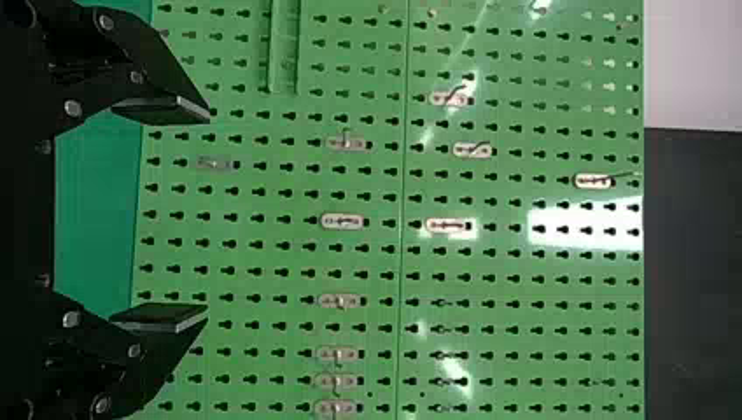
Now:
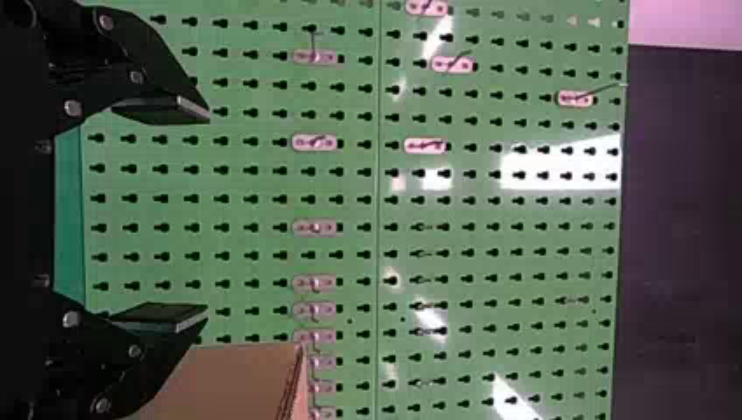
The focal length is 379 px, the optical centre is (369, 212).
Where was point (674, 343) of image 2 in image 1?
out of view
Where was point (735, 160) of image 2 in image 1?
out of view
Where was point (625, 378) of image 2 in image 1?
out of view
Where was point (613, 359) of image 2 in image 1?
out of view
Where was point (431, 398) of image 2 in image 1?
out of view
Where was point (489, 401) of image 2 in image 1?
out of view
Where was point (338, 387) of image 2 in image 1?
out of view
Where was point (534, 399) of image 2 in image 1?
out of view
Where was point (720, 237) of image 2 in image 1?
out of view
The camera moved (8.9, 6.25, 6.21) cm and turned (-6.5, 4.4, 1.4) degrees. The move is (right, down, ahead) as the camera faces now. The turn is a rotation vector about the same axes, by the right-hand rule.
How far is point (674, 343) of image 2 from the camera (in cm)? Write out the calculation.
Match in image 1: out of view, so can't triangulate
Depth: about 84.0 cm
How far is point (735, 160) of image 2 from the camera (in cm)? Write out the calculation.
Match in image 1: out of view, so can't triangulate
Depth: about 83.1 cm
